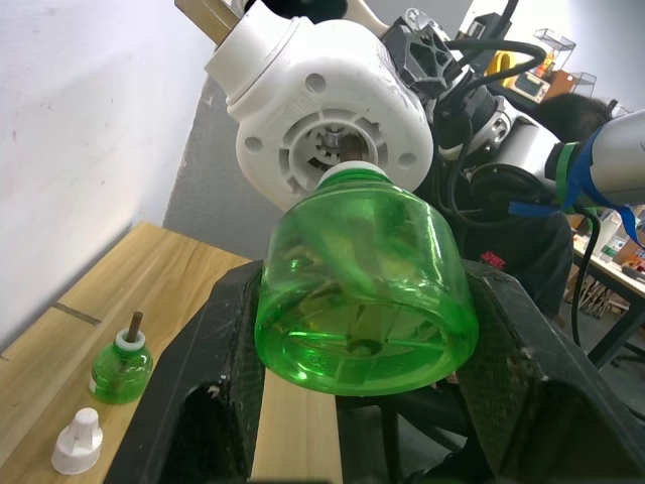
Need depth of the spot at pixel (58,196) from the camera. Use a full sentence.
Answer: The distance between the lens and the spot at pixel (58,196) is 35.1 centimetres.
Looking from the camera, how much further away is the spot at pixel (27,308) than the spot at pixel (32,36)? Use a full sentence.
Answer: The spot at pixel (27,308) is more remote from the camera than the spot at pixel (32,36) by 9.6 centimetres.
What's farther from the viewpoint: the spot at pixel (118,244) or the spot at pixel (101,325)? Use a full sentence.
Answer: Comparing the spot at pixel (101,325) and the spot at pixel (118,244), the more distant object is the spot at pixel (118,244).
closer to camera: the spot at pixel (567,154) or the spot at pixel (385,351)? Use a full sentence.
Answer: Depth-wise, of the spot at pixel (567,154) and the spot at pixel (385,351), the nearer is the spot at pixel (385,351).
